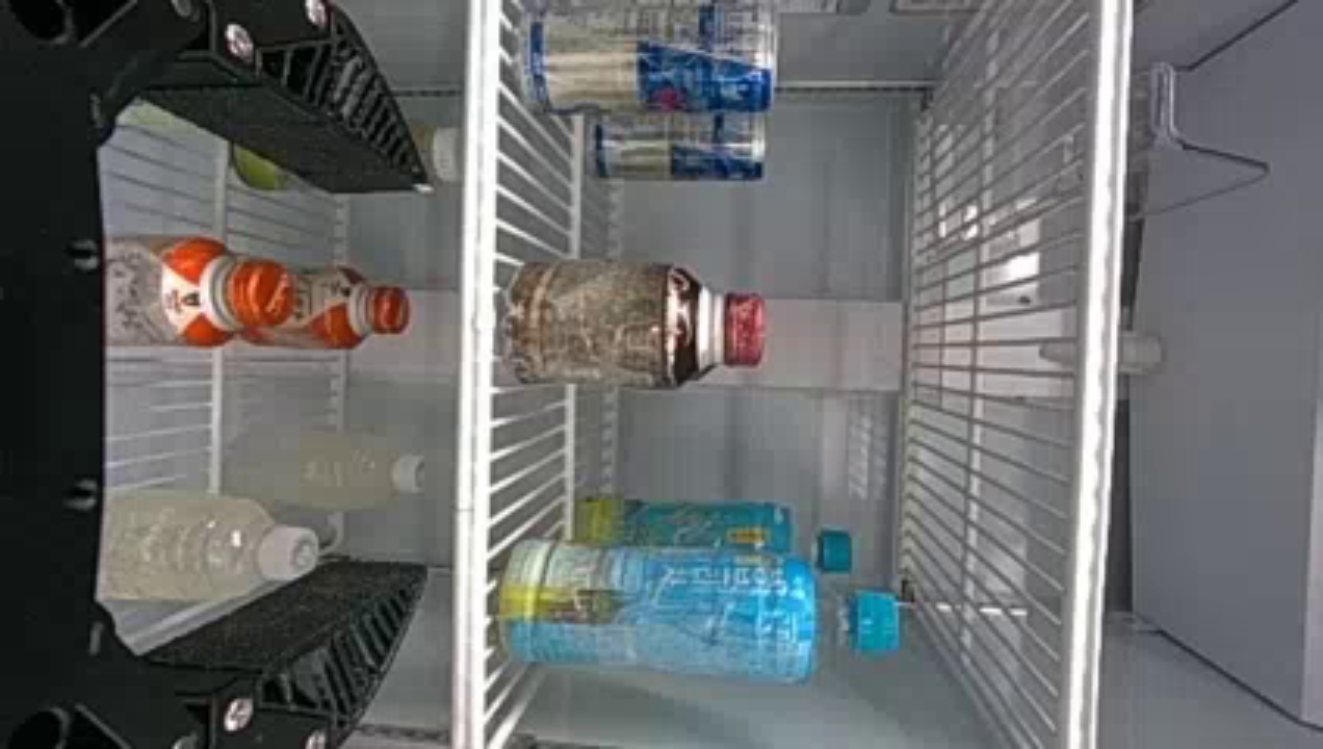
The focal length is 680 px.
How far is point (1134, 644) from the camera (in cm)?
53.1
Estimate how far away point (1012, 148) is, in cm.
42.9
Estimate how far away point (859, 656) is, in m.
0.505
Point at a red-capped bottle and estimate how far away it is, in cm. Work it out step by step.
Position in the image: (613, 323)
Endpoints: (506, 319), (762, 327)
Span in pixels = √((762 − 506)² + (327 − 319)²) = 256 px
True span ≈ 12.7 cm
Distance = focal length × true span ÷ span in pixels = 680 × 12.7 ÷ 256 = 33.7 cm
